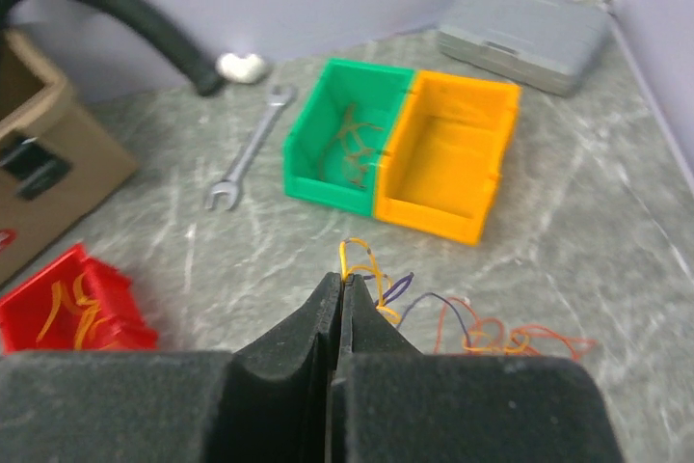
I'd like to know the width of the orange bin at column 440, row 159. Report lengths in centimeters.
12.1 centimeters
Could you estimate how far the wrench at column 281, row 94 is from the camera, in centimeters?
63.4 centimeters
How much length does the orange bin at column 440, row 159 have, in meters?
0.185 meters
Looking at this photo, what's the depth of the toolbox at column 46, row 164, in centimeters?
45.4 centimeters
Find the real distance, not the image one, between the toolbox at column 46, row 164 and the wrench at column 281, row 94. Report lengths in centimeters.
31.8 centimeters
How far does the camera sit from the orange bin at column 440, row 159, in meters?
0.531 meters
